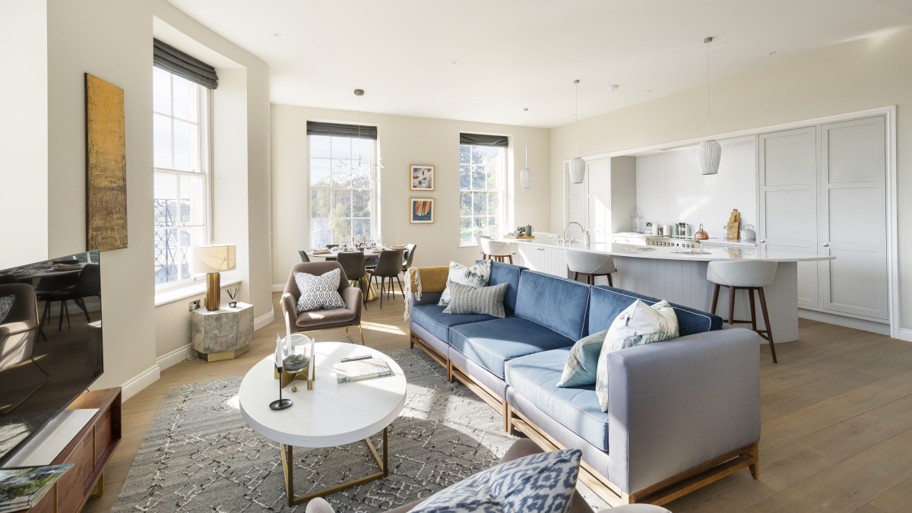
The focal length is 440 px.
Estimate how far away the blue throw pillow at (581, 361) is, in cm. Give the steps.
Edge pixels: (607, 330), (556, 386)
Actual span ≈ 36.7 cm
Span in pixels = √((607 - 556)² + (386 - 330)²) = 76 px
Distance = focal length × actual span / span in pixels = 440 × 36.7 / 76 = 212.5 cm
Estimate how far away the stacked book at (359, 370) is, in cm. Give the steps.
Edge pixels: (336, 373), (388, 366)
Actual span ≈ 29.8 cm
Span in pixels = √((388 - 336)² + (373 - 366)²) = 52 px
Distance = focal length × actual span / span in pixels = 440 × 29.8 / 52 = 252.2 cm
